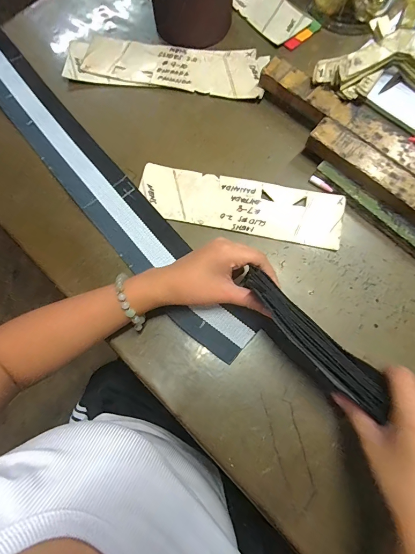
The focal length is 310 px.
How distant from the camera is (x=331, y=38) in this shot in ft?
1.74

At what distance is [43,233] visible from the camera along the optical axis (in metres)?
0.41

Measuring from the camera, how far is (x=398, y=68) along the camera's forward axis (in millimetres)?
455

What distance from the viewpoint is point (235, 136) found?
44.9 centimetres

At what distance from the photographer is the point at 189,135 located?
1.499 ft

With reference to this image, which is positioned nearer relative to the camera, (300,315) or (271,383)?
(300,315)

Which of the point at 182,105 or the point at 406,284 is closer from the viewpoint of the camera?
the point at 406,284

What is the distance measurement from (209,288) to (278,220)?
0.497 ft

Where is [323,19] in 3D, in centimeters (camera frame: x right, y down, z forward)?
(19.1, -42.4, 51.1)

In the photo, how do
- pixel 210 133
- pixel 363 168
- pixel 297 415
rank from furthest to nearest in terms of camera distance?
1. pixel 210 133
2. pixel 363 168
3. pixel 297 415

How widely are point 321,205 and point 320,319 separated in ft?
0.49

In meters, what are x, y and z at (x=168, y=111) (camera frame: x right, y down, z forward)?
(-0.059, -0.247, 0.462)

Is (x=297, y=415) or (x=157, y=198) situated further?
(x=157, y=198)

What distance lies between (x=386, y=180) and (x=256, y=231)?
0.17m

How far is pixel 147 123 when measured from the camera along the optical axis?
1.511ft

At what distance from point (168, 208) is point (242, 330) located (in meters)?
0.19

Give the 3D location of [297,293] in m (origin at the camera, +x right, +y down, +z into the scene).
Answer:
(0.111, 0.020, 0.384)

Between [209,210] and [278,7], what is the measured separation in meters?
0.38

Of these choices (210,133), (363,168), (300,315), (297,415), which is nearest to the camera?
(300,315)

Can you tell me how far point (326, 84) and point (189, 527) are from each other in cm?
51.4

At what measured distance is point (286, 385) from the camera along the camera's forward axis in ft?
1.15

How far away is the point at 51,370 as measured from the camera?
0.32 meters
